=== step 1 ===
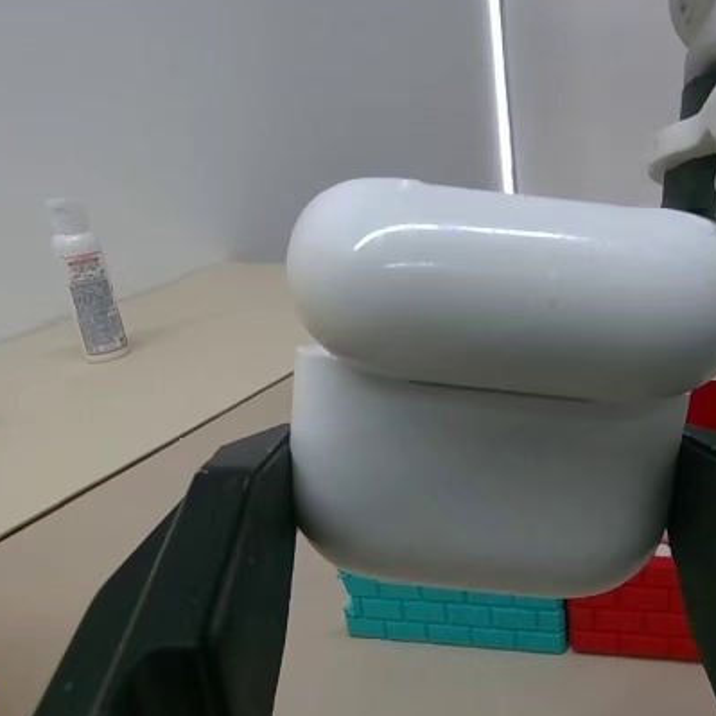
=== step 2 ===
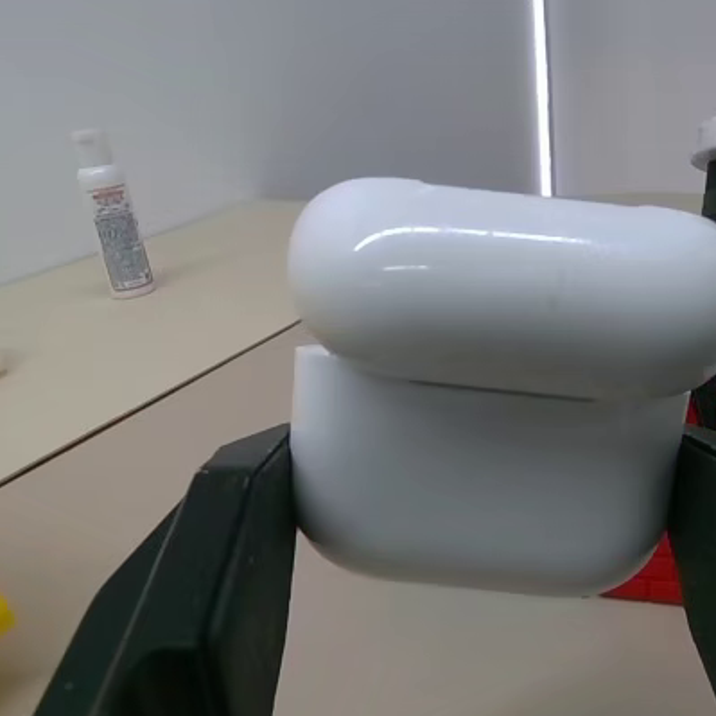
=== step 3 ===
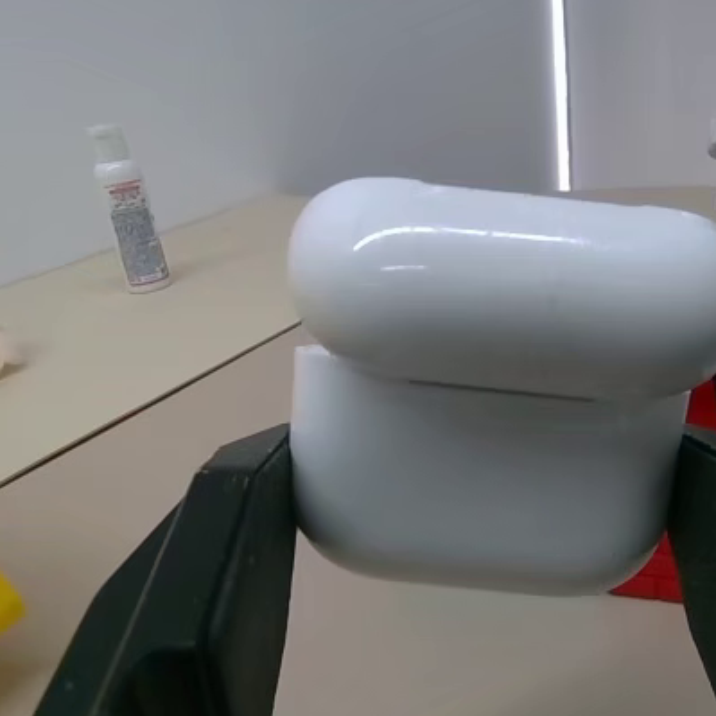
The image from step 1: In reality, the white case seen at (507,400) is 0.05 m wide.
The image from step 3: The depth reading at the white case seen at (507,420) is 0.08 m.
